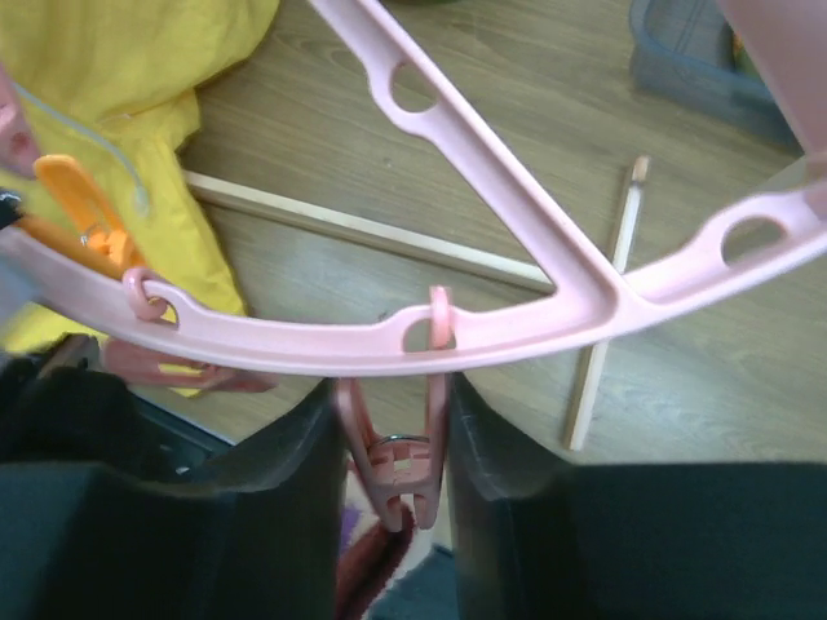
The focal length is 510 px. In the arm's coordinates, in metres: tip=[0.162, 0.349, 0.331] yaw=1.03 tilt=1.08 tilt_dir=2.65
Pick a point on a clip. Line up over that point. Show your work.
Clip: at (377, 455)
Going straight down, the gripper lands at: (396, 379)
Gap right in the image: about -0.002 m
Gap up in the image: about -0.020 m
Image right, in the arm's axes = (cos(yaw), sin(yaw)) = (cos(1.03), sin(1.03)) = (0.515, 0.857)
Image up, in the arm's axes = (-sin(yaw), cos(yaw)) = (-0.857, 0.515)
Move = gap right * image right + gap up * image up = -0.002 * (0.515, 0.857) + (-0.020) * (-0.857, 0.515) = (0.016, -0.012) m
Goal = tip + move = (0.162, 0.349) + (0.016, -0.012) = (0.178, 0.337) m
Distance to move = sqrt(0.016^2 + (-0.012)^2) = 0.02000 m
Lined up to begin with (within 0.02 m)? 0.02000 >= 0.02, so no
